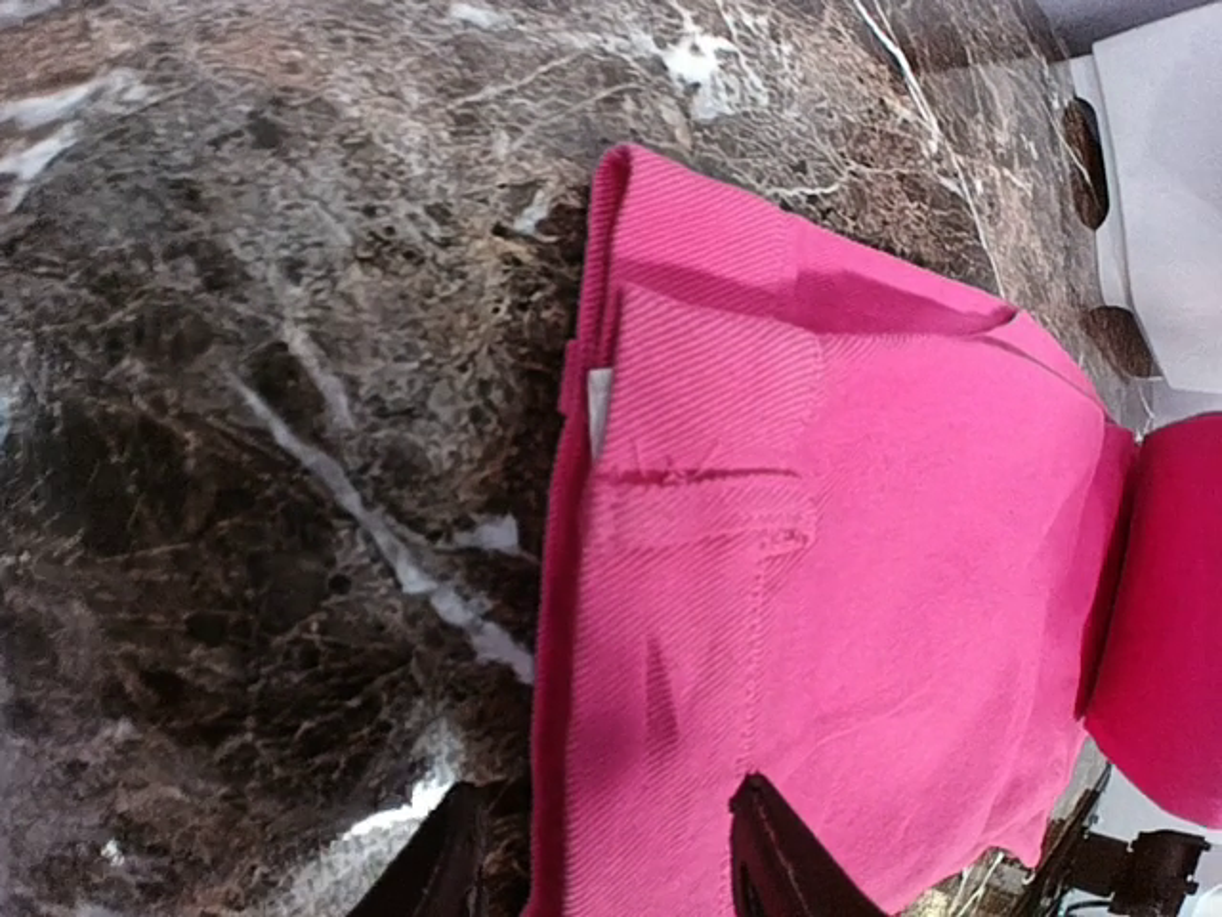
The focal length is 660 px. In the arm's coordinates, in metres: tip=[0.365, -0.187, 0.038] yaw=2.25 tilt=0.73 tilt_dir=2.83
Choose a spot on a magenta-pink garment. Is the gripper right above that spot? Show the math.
Magenta-pink garment: pixel (829, 545)
Spot straight below the gripper: (580, 787)
Error right in the picture ≈ 0.071 m
Error up in the picture ≈ 0.032 m
Picture right, in the arm's axes = (cos(yaw), sin(yaw)) = (cos(2.25), sin(2.25)) = (-0.628, 0.778)
Picture up, in the arm's axes = (-sin(yaw), cos(yaw)) = (-0.778, -0.628)
Move = error right × picture right + error up × picture up = 0.071 × (-0.628, 0.778) + 0.032 × (-0.778, -0.628) = (-0.069, 0.035) m
Goal = tip + move = (0.365, -0.187) + (-0.069, 0.035) = (0.296, -0.152) m
Length of the move = √((-0.069)² + 0.035²) = 0.077 m
Lined up (within 0.02 m)? 0.077 ≥ 0.02, so no
